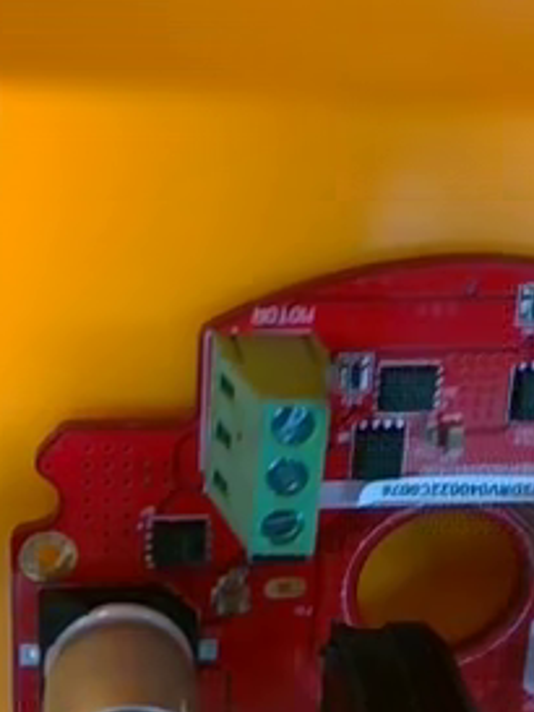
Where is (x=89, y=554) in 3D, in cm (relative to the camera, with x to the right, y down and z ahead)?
(-1.9, 2.0, 11.0)

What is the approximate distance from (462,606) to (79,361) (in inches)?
2.18

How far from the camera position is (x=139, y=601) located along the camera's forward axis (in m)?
0.11

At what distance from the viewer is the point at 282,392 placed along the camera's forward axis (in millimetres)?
96

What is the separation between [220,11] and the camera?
8.8 centimetres

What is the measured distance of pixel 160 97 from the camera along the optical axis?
0.09 m

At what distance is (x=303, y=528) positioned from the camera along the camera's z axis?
0.10m

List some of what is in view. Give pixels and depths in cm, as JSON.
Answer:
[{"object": "circuit board", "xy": [412, 595], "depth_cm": 12.7}]

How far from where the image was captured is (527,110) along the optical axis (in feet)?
0.32

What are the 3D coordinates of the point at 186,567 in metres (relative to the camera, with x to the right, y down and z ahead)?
(-0.009, 0.022, 0.113)

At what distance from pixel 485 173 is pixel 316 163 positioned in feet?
0.06

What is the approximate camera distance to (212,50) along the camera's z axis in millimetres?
89

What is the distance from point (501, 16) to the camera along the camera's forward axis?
93mm

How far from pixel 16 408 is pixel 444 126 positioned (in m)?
0.05

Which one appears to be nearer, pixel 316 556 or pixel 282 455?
pixel 282 455
